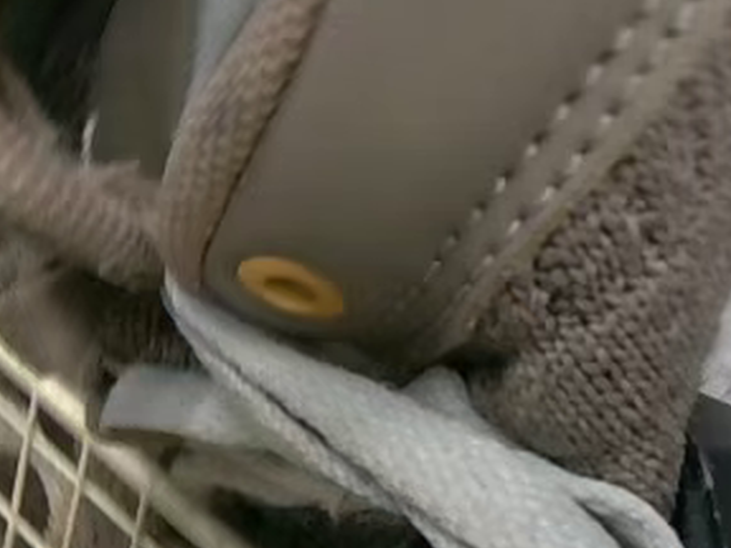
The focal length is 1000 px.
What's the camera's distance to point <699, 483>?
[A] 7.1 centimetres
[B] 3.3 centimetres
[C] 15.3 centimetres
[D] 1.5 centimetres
A
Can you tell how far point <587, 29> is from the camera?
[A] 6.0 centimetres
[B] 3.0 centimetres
A
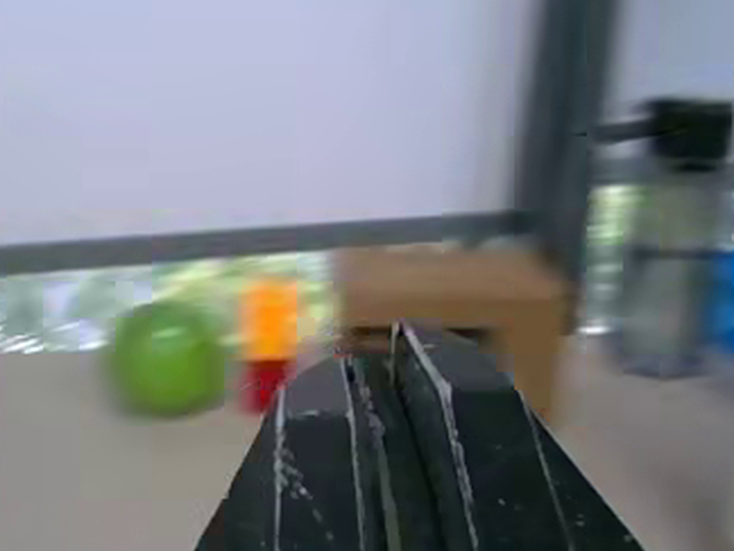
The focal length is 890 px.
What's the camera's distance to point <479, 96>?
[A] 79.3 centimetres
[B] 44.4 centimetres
A
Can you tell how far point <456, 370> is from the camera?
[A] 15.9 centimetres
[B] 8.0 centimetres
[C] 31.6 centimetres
B
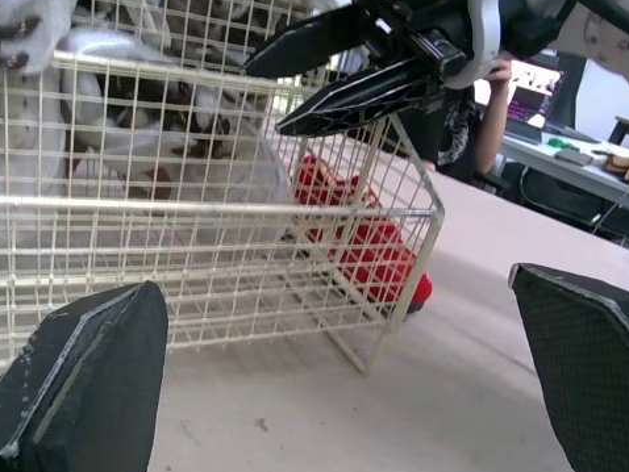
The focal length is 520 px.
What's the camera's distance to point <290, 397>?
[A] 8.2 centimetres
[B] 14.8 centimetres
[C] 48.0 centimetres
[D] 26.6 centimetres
D
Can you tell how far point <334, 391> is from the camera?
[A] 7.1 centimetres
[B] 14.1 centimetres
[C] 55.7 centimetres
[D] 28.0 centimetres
D
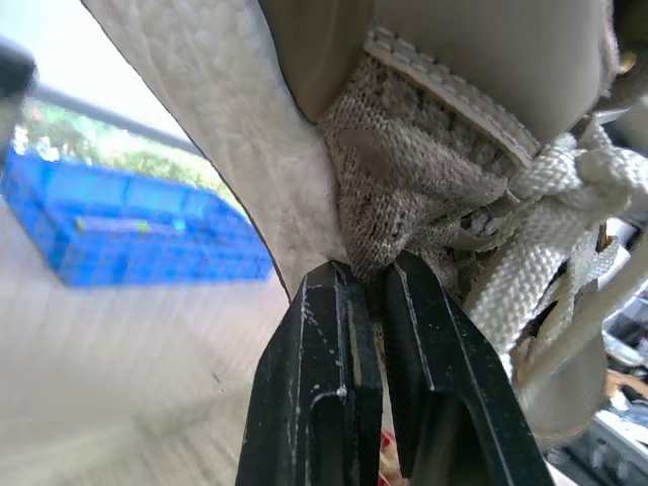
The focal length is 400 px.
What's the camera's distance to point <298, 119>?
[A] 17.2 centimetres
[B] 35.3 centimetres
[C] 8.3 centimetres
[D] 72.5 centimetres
C
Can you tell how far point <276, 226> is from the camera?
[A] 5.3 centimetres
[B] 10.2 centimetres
B
